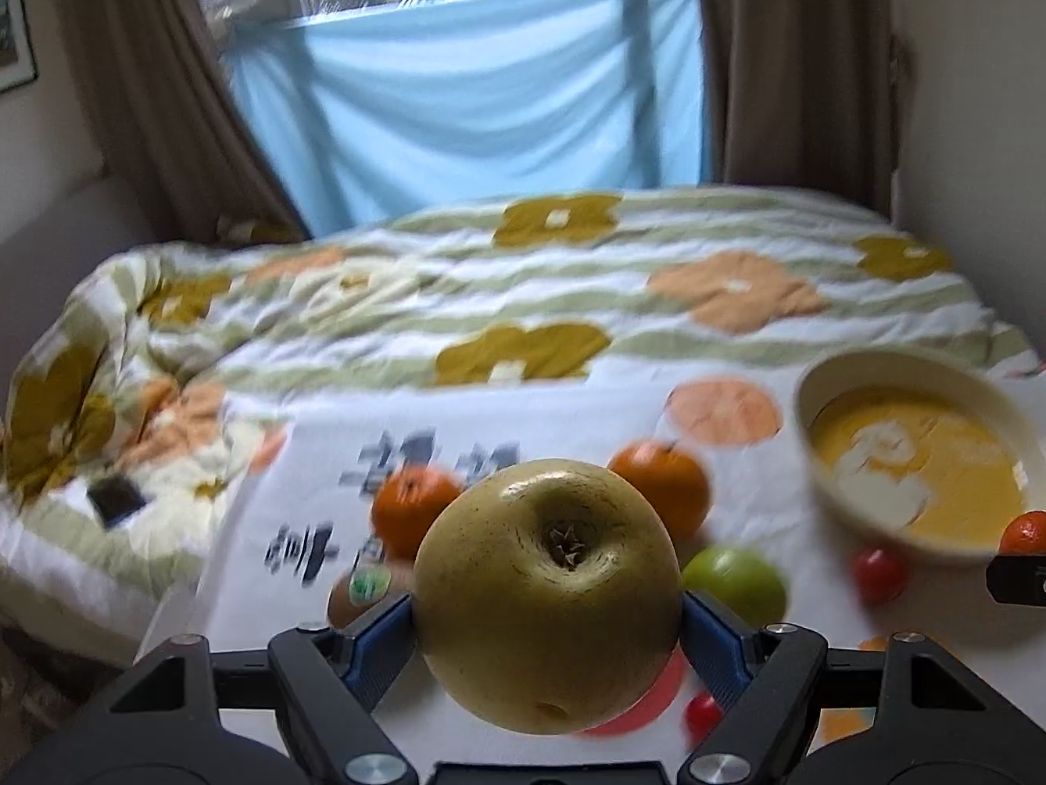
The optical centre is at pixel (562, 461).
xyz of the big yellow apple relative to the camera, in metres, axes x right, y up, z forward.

0.000, -0.025, 0.114

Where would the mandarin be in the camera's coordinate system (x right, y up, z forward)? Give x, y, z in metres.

0.180, -0.024, 0.158

